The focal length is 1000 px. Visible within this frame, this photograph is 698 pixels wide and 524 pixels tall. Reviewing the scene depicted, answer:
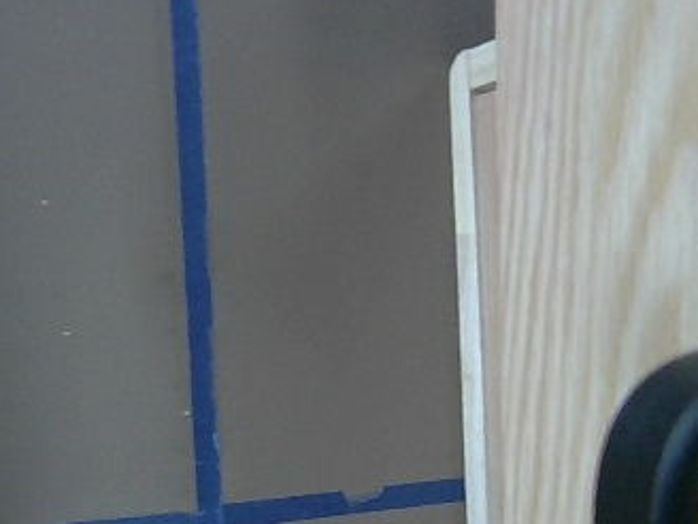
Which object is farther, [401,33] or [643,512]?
[401,33]

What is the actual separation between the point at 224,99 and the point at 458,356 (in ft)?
0.45

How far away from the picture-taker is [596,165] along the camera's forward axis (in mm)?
266

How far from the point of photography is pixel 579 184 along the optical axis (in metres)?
0.27

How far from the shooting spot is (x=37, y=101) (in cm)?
34.4

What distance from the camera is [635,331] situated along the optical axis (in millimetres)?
254

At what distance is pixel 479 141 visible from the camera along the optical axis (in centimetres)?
38.3

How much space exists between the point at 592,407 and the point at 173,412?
0.525 feet

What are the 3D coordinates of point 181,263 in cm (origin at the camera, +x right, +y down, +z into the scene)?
(-6.1, 0.0, 36.3)

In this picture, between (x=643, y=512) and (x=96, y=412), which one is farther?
(x=96, y=412)

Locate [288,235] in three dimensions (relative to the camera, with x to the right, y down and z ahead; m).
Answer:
(-0.023, -0.010, 0.377)

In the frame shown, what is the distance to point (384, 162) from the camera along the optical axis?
0.39m

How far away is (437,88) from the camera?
1.305 feet

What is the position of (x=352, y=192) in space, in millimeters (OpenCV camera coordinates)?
(1, -26, 386)

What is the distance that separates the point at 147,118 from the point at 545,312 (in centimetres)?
15.6

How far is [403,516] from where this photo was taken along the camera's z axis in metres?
0.40

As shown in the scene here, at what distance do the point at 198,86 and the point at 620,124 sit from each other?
16.4 centimetres

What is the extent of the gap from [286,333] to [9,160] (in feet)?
0.39

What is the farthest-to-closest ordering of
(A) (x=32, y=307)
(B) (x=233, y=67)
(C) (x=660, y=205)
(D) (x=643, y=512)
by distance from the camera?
(B) (x=233, y=67), (A) (x=32, y=307), (C) (x=660, y=205), (D) (x=643, y=512)

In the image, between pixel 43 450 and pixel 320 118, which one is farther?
pixel 320 118

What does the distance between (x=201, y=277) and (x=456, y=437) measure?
12.4 centimetres

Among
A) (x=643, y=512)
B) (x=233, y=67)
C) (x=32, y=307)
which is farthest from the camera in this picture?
(x=233, y=67)

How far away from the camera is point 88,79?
1.149 feet
